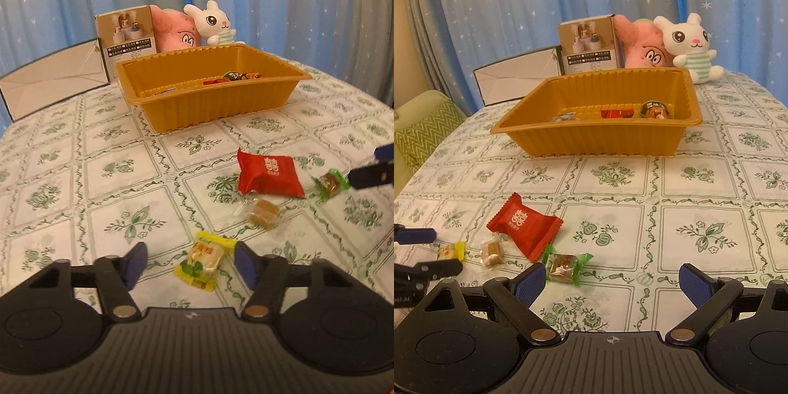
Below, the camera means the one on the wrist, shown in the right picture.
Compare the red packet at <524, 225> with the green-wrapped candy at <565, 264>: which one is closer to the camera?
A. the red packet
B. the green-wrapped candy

B. the green-wrapped candy

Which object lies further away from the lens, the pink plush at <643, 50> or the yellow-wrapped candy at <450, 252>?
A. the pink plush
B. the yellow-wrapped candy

A. the pink plush

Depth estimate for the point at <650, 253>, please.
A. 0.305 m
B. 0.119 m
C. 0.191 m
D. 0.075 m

C. 0.191 m

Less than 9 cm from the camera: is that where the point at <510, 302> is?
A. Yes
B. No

A. Yes

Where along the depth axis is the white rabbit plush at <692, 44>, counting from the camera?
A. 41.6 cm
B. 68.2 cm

A. 41.6 cm

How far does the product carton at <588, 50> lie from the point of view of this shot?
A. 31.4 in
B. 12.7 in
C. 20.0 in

C. 20.0 in

